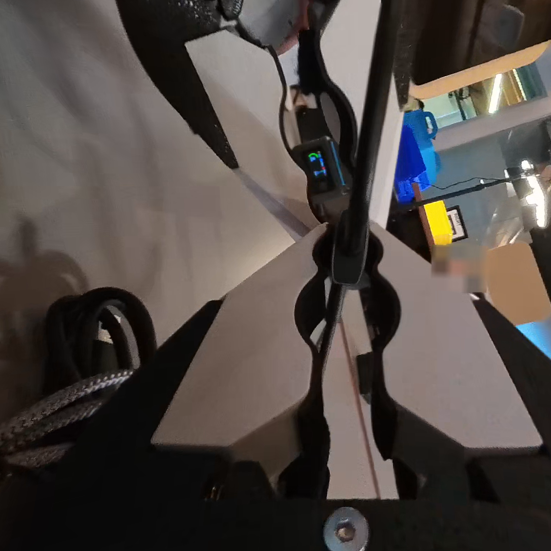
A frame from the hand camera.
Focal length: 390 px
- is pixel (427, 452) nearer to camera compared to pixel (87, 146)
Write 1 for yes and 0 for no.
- 1
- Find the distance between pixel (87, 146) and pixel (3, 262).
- 2.7 in
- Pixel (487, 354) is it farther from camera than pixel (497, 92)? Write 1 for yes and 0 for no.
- 0
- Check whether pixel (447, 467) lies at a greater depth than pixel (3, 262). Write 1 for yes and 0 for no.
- 0
